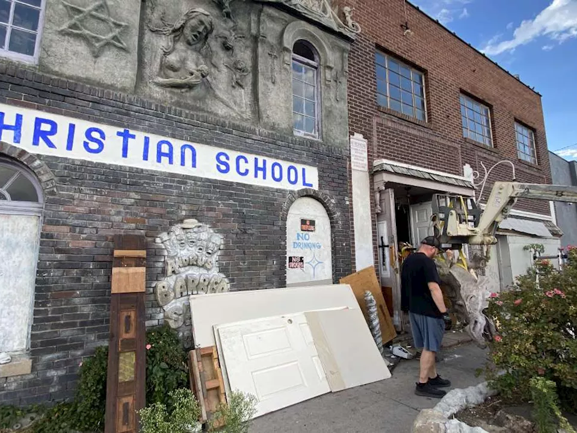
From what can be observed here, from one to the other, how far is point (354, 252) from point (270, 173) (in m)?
2.21

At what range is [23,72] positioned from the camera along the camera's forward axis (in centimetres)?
399

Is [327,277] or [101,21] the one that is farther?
[327,277]

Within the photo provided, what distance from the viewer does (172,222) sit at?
184 inches

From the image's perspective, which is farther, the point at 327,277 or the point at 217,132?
the point at 327,277

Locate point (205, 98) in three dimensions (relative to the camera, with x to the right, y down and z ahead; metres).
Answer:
(-1.24, -1.77, 5.22)

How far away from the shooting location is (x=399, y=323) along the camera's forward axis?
6.41 meters

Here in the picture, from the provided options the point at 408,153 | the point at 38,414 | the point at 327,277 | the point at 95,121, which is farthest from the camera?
the point at 408,153

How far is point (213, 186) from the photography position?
5044 millimetres

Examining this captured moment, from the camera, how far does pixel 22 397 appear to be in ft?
11.8

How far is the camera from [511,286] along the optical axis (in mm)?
3601

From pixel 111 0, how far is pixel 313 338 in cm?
518

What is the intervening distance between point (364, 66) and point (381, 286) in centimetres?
465

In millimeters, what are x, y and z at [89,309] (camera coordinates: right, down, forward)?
(-2279, 1070, 4004)

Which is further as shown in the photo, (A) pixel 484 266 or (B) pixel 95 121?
(A) pixel 484 266

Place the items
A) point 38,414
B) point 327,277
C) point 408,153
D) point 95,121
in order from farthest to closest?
point 408,153, point 327,277, point 95,121, point 38,414

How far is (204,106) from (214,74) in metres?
0.57

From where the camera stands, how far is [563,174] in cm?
1550

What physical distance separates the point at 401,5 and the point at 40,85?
26.1ft

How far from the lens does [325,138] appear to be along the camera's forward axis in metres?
6.45

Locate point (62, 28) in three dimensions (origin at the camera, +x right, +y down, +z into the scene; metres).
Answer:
(-2.73, -2.28, 4.24)

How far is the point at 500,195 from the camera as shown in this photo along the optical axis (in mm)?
5530

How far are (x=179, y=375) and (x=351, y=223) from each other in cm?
391
